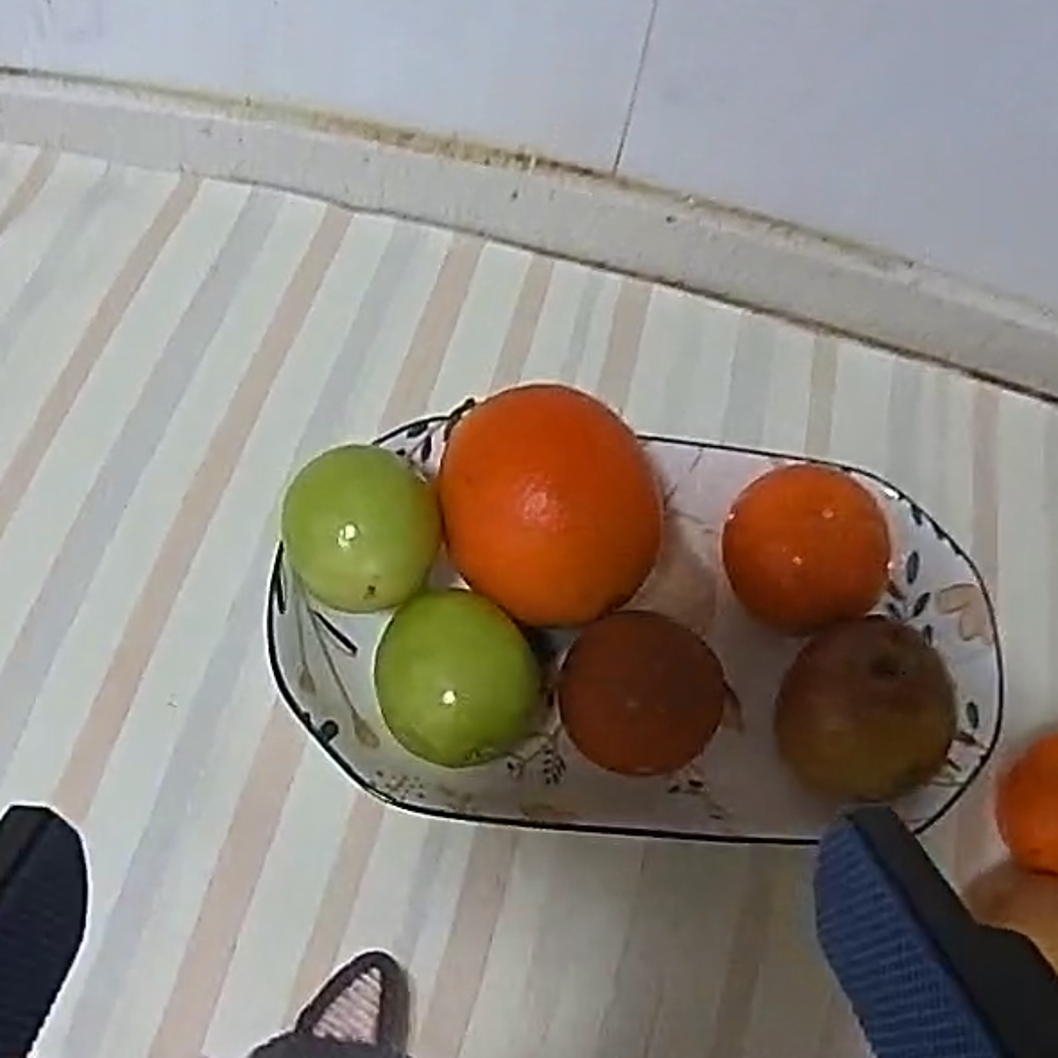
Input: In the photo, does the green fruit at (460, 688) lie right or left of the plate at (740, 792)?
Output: left
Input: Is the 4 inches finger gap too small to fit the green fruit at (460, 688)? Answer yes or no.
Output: No
